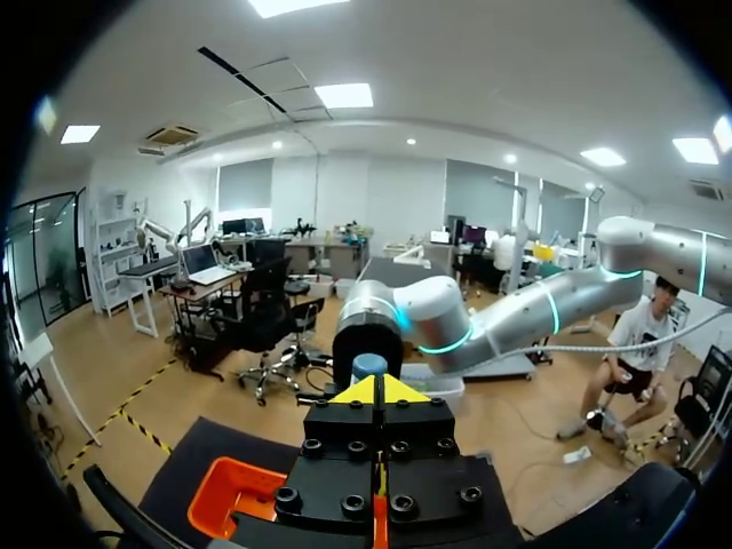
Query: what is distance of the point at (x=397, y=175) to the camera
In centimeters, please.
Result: 450
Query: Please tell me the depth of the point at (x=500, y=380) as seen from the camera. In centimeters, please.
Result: 176
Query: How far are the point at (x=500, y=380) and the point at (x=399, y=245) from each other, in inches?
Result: 98
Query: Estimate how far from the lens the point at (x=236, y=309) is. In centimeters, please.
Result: 206
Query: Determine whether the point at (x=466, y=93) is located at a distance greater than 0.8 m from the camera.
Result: yes
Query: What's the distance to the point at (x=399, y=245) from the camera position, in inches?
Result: 144
